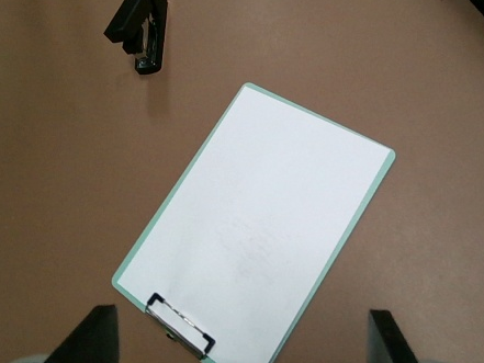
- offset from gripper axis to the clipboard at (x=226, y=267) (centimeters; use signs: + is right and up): -4.1, -9.5
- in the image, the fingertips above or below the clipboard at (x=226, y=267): below
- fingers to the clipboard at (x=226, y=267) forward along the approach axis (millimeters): 314
